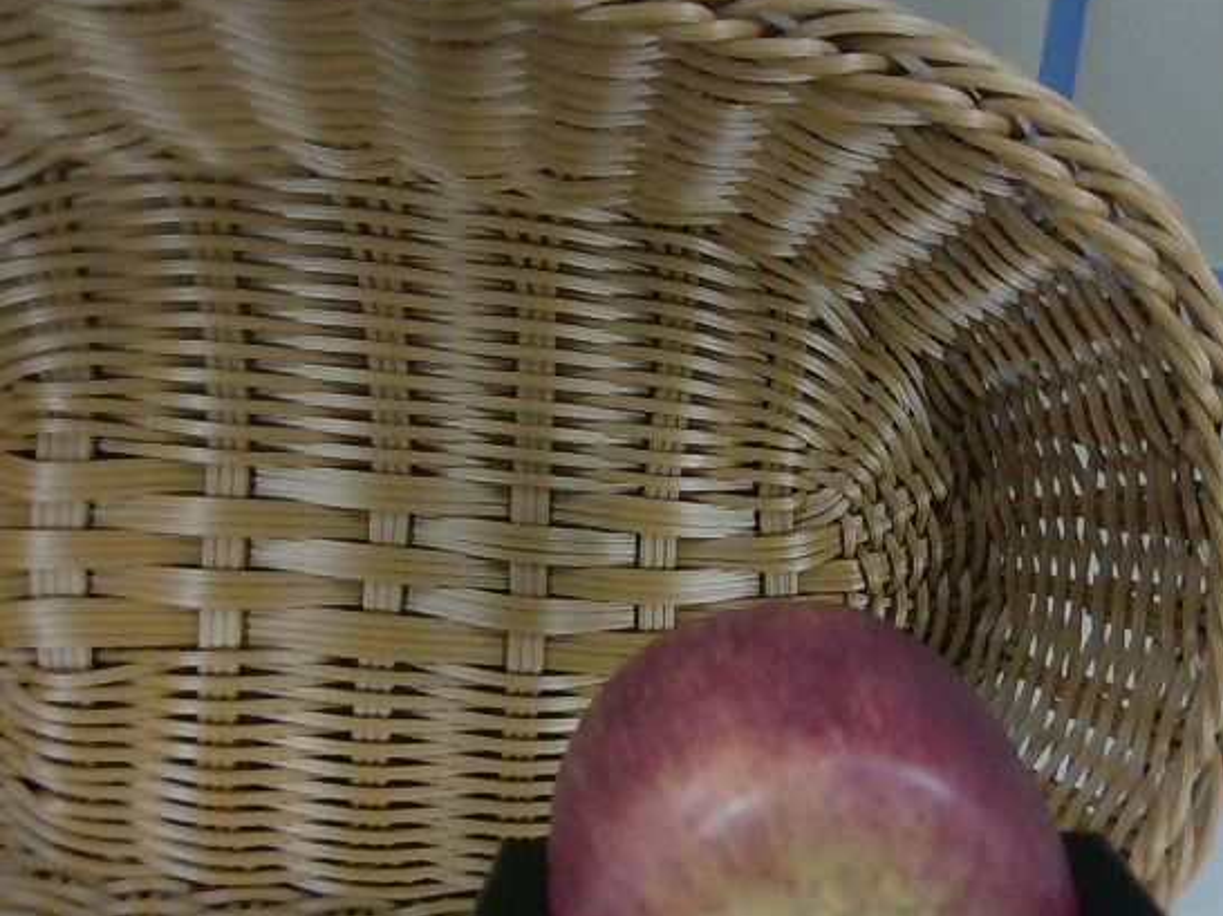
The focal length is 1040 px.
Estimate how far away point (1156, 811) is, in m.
0.226
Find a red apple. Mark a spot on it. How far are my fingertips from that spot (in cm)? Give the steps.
Where the fingertips would meet: at (798, 879), depth ≈ 16.0 cm
Red apple: at (803, 840), depth ≈ 14.1 cm
Forward = object depth − fingertip depth = 14.1 − 16.0 = -1.9 cm
Right of the fingertips ≈ -0.1 cm
Down from the fingertips ≈ -1.2 cm
Distance = √(forward² + right² + down²) = √((-1.9)² + (-0.1)² + (-1.2)²) = 2.2 cm
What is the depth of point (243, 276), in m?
0.221
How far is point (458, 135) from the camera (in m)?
0.212
